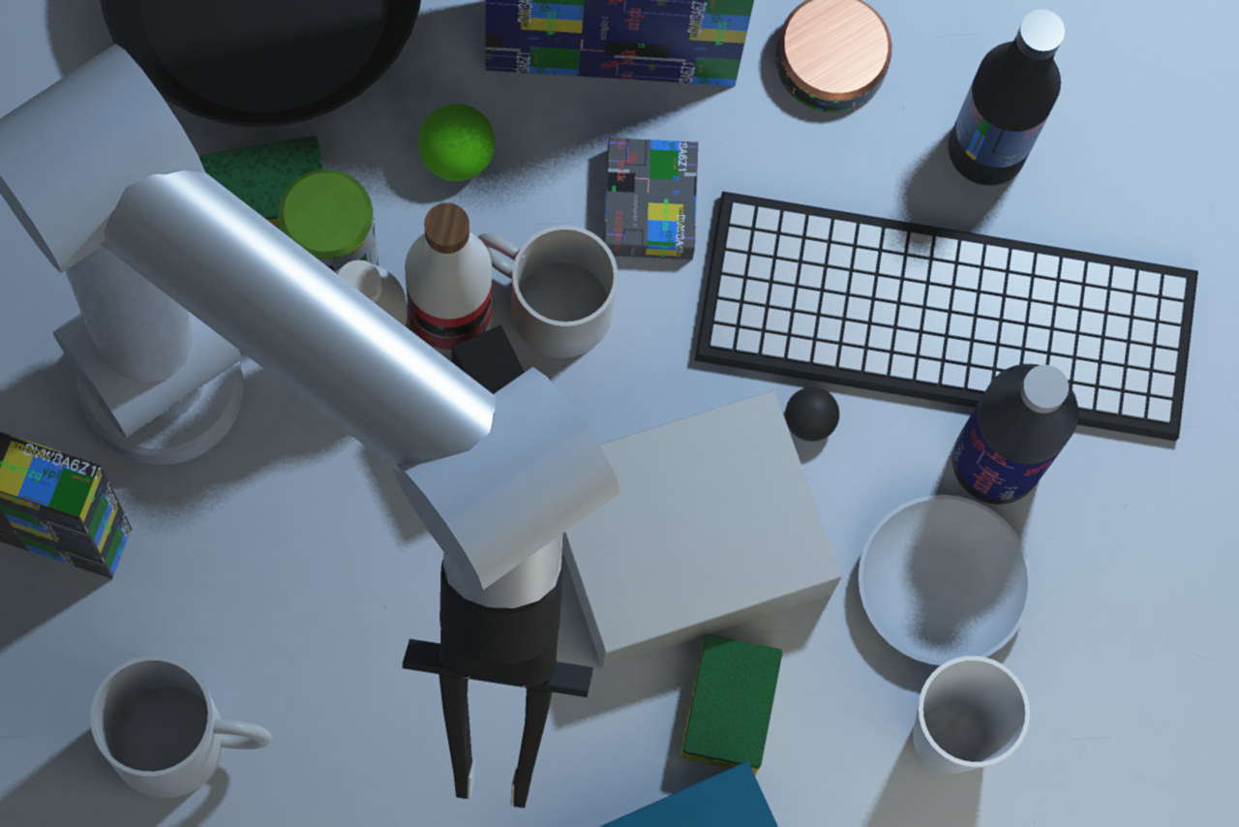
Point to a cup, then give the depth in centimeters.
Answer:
[970, 715], 217.0 centimeters

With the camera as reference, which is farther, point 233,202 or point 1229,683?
point 1229,683

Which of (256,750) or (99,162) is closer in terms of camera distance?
(99,162)

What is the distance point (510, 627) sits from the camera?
1.764m

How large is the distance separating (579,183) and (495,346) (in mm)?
193

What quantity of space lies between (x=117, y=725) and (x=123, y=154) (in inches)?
23.96

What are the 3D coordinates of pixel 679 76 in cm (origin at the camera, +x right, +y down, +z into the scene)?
(4.5, -25.2, 227.8)

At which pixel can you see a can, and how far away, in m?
(833, 53), 2.264 m

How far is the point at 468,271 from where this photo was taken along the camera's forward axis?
2067 mm

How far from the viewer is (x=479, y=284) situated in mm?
2087

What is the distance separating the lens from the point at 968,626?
7.172ft

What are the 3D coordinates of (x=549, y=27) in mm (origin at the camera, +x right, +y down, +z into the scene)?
(-51, -278, 2198)

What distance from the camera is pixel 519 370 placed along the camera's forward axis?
2.125 metres

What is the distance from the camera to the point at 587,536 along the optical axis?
2134 millimetres

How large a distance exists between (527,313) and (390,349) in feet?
1.552

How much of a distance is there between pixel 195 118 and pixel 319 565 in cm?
35.3

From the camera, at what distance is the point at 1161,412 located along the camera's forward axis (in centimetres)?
222.2

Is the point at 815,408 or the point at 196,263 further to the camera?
the point at 815,408

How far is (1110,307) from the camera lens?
7.352 ft
